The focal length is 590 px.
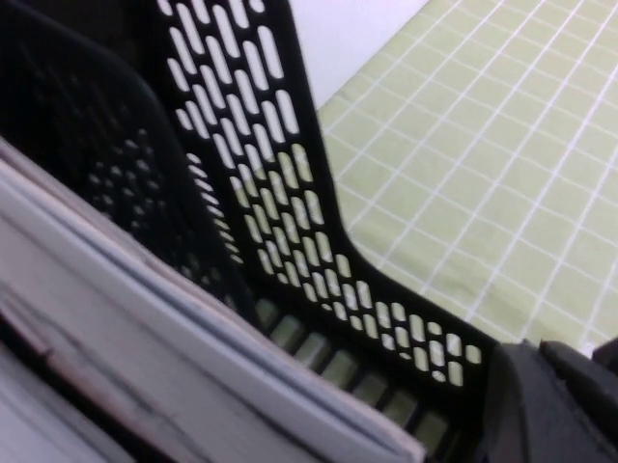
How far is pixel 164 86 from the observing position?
0.361 metres

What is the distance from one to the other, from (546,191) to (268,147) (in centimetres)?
33.7

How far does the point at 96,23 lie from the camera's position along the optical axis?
0.323m

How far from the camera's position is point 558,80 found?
2.265 ft

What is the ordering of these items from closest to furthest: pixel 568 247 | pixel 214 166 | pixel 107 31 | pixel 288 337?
pixel 107 31 < pixel 214 166 < pixel 288 337 < pixel 568 247

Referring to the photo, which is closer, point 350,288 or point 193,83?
point 193,83

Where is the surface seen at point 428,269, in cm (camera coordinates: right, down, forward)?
(10.2, 2.8, 50.8)

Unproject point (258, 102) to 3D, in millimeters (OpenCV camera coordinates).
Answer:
(-29, -74, 323)

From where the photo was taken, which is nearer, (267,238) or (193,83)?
(193,83)

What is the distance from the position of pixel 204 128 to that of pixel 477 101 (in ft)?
1.277

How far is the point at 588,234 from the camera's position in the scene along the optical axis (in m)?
0.546

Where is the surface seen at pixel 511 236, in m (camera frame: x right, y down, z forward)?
(0.183, -0.001, 0.537)

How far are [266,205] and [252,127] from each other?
62 millimetres

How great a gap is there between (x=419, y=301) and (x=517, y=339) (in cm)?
15.2

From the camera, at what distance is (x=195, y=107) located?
359mm

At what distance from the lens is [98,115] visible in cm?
24.7

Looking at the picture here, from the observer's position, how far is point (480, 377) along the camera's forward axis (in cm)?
37.6

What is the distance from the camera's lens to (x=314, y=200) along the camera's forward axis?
37.6cm

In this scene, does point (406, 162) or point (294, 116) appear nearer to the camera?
point (294, 116)

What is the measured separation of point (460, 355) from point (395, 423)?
81 mm

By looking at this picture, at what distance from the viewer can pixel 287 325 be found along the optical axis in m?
0.463

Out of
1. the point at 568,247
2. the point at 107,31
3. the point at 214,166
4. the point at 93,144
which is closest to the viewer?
the point at 93,144

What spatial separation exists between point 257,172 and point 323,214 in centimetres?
5.7
